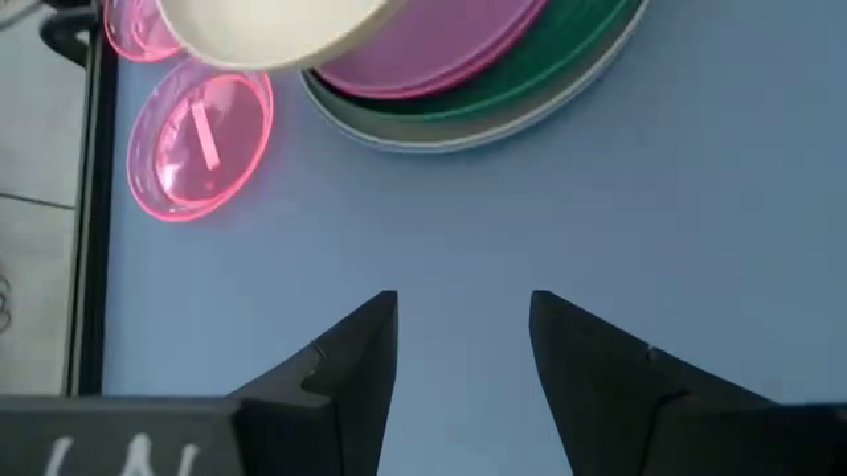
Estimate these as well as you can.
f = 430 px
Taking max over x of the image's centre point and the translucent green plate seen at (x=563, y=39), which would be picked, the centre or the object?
The object.
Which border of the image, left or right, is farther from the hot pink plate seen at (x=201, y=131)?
Right.
